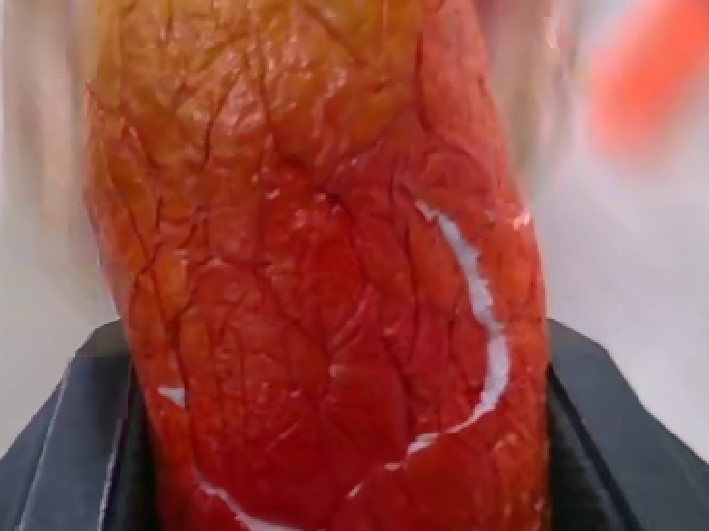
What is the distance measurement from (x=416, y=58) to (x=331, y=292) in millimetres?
21

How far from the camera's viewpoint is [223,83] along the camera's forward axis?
6.3 cm

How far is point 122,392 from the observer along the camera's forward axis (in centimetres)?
6.5

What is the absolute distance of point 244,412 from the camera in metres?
0.060

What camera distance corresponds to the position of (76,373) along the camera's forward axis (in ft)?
0.223

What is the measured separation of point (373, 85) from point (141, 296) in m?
0.026

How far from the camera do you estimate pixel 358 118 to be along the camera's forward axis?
0.208 ft

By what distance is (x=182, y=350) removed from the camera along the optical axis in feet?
0.201

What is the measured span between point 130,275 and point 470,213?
29mm

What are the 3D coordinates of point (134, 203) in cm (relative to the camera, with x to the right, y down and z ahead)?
(-1.9, -0.5, 6.4)

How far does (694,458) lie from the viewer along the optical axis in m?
0.067

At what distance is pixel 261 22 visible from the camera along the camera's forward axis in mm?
64

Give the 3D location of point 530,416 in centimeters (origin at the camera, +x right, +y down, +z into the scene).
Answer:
(1.4, 1.3, 6.6)

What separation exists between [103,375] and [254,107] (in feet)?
0.092

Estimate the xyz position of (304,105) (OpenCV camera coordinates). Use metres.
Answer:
(-0.004, -0.013, 0.063)

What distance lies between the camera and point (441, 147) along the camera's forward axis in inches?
2.57

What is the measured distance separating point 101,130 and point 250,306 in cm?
2.2

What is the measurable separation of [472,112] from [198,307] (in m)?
0.029
